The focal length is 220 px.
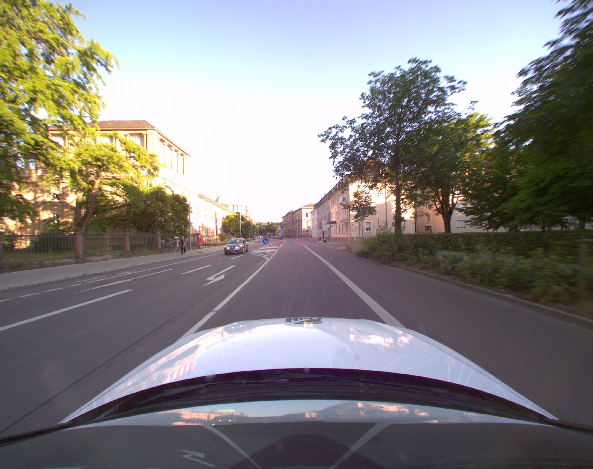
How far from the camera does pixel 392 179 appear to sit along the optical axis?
15142mm

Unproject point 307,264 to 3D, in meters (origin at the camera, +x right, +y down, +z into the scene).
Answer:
(0.35, 1.61, 11.50)

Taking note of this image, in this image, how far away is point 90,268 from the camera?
40.9 feet

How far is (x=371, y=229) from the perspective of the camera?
41.1 meters

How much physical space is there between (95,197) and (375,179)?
71.8ft

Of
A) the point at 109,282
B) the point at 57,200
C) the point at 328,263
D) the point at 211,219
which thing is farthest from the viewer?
the point at 211,219

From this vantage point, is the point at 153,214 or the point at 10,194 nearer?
the point at 10,194

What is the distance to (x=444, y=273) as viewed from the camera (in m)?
7.92

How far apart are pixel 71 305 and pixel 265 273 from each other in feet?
18.0

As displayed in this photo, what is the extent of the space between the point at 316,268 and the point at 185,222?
1973 centimetres

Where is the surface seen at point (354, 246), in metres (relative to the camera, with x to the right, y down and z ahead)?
(4.75, 1.13, 19.48)

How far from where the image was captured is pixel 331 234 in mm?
58809

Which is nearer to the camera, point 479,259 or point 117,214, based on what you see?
point 479,259

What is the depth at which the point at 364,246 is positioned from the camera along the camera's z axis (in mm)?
15766

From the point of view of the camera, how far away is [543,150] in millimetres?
5044

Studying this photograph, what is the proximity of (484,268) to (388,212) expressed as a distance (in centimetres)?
3602

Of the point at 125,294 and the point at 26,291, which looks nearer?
the point at 125,294

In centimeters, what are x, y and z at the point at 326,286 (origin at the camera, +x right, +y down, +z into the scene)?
(78, 156, 660)

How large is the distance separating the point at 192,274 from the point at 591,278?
12.1m

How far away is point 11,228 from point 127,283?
113 feet

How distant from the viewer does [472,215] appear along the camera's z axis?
65.2 ft

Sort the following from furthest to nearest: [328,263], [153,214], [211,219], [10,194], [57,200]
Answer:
[211,219]
[57,200]
[153,214]
[10,194]
[328,263]

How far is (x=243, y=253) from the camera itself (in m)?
20.5
